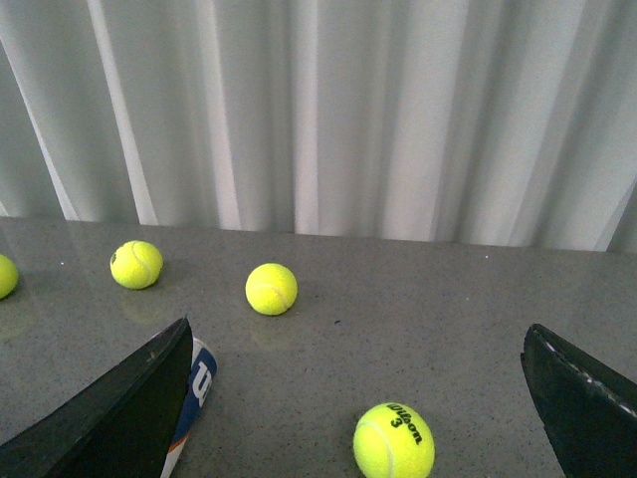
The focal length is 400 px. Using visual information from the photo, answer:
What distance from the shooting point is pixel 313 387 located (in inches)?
16.90

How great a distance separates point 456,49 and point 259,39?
0.924 feet

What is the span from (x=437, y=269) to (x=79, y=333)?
1.701 feet

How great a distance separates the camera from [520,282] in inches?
24.22

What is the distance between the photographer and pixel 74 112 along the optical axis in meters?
0.649

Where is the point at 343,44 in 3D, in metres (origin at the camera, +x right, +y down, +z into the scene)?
(0.035, -0.283, 0.560)

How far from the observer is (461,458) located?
36.2cm

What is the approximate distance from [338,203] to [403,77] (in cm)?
22.6

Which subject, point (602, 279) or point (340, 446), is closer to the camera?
point (340, 446)

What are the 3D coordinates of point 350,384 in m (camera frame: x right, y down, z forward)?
(0.035, 0.154, 0.433)

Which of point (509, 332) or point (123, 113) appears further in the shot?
point (123, 113)

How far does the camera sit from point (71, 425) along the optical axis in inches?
2.54

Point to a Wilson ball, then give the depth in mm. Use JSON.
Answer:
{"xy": [395, 440], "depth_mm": 303}

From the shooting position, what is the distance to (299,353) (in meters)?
0.472

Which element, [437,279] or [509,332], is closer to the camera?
[509,332]

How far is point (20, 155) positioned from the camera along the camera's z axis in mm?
694

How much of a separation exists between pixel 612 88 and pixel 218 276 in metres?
0.654

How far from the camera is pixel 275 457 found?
0.361 meters
